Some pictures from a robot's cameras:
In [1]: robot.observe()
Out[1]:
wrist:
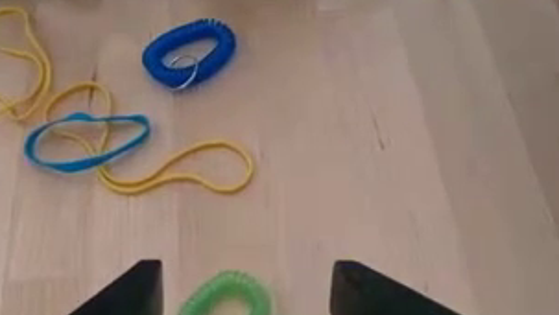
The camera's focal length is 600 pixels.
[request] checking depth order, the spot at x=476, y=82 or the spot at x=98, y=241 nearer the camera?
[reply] the spot at x=98, y=241
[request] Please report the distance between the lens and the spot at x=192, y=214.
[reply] approx. 318 mm
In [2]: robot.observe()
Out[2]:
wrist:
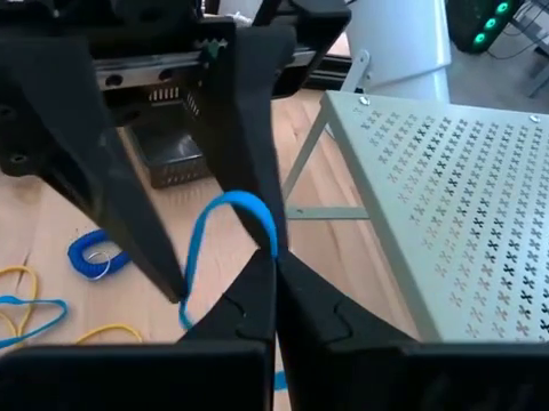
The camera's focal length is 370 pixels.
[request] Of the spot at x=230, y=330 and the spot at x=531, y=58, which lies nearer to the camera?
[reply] the spot at x=230, y=330
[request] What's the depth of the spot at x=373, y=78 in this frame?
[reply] approx. 426 mm
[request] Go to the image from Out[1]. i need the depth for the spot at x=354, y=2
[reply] approx. 397 mm
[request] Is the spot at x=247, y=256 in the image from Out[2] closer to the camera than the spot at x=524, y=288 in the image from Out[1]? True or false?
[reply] false
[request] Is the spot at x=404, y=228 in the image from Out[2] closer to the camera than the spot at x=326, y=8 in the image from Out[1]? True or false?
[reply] true
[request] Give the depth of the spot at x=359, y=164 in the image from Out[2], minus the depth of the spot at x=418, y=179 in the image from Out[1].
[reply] -88 mm
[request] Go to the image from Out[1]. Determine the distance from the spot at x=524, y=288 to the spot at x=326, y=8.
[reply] approx. 204 mm
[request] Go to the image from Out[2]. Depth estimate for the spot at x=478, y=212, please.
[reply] approx. 243 mm
